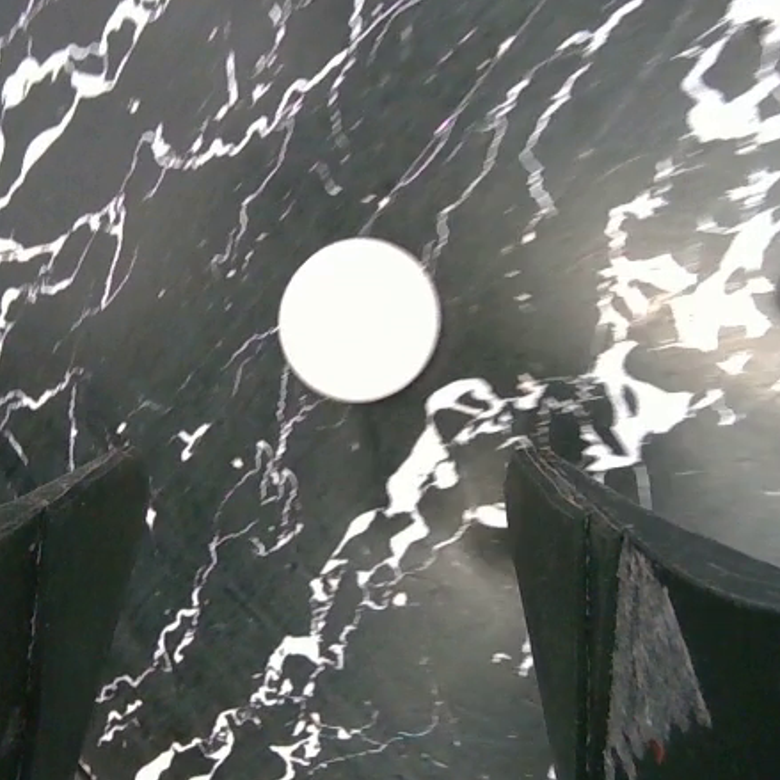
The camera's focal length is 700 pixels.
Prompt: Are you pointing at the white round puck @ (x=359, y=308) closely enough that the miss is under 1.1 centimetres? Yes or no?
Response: no

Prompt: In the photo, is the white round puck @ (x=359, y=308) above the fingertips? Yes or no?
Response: Yes.

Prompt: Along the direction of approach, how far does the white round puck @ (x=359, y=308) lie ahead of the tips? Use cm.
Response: Estimated 6.9 centimetres.

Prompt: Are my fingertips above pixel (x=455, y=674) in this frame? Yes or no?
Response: Yes.

